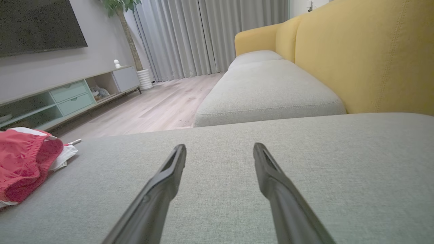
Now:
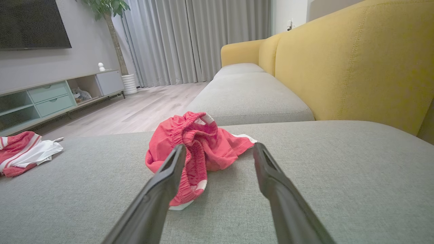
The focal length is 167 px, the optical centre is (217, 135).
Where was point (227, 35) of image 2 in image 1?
[240, 22]
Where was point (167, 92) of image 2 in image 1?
[182, 86]
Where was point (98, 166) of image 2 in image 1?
[113, 173]
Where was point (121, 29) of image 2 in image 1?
[134, 24]
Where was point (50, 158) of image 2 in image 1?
[65, 163]
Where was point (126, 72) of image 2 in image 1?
[141, 68]
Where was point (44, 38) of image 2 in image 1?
[61, 38]
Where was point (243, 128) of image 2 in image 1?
[268, 126]
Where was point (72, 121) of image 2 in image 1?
[93, 118]
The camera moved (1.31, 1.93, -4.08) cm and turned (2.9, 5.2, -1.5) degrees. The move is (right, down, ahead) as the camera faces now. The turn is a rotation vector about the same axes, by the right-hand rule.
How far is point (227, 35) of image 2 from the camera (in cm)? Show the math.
Match in image 1: (240, 22)
Lens distortion: small
With the camera's turn undone = (240, 22) rotated by (-2.9, -5.2, 1.5) degrees = (227, 35)
Parallax in x = 227 - 227 = 0 px, too small to triangulate
Depth by eye: about 328.8 cm
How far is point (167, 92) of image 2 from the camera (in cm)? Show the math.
Match in image 1: (182, 86)
Lens distortion: small
With the camera's turn undone = (182, 86) rotated by (-2.9, -5.2, 1.5) degrees = (168, 93)
Parallax in x = 168 - 167 = 1 px, too small to triangulate
Depth by eye: about 301.3 cm
